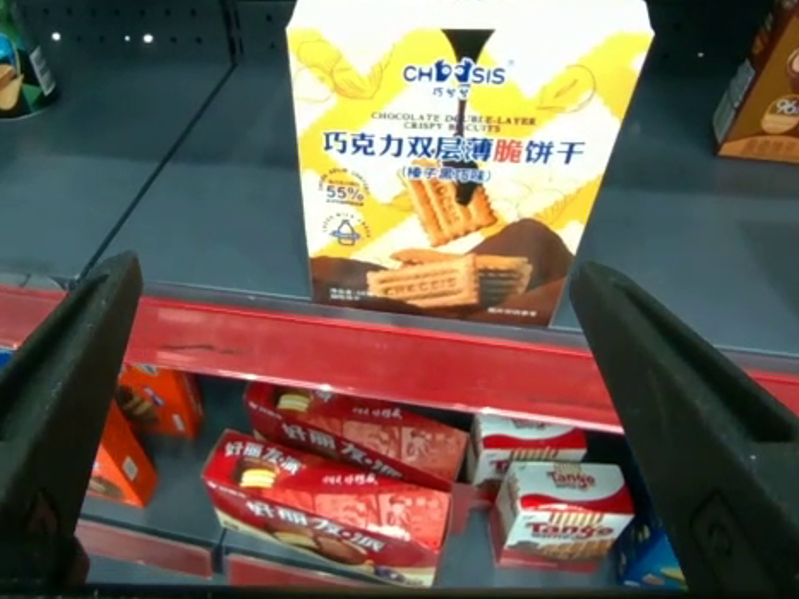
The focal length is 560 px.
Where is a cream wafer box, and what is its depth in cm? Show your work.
Location: (564, 507)
Edges: (493, 514), (631, 518)
Size in pixels = sqrt((631 - 493)^2 + (518 - 514)^2) = 138 px
True size: about 11.8 cm
Distance from the camera = focal length * true size / size in pixels = 560 * 11.8 / 138 = 47.9 cm
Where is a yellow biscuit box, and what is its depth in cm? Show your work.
Location: (465, 83)
Edges: (299, 153), (609, 153)
Size in pixels = 609 - 299 = 310 px
True size: about 10.9 cm
Distance from the camera = focal length * true size / size in pixels = 560 * 10.9 / 310 = 19.7 cm
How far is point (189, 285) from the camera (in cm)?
29.6
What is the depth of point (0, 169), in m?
0.40
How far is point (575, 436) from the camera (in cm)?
50.9
